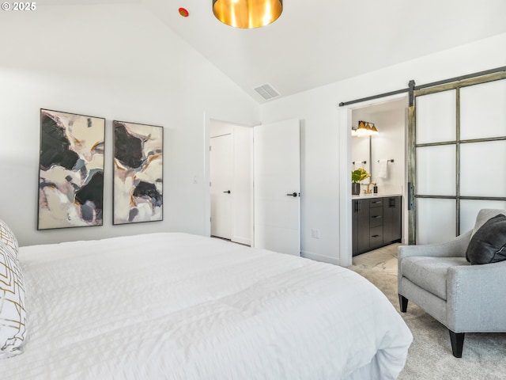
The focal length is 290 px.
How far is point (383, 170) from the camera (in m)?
5.305
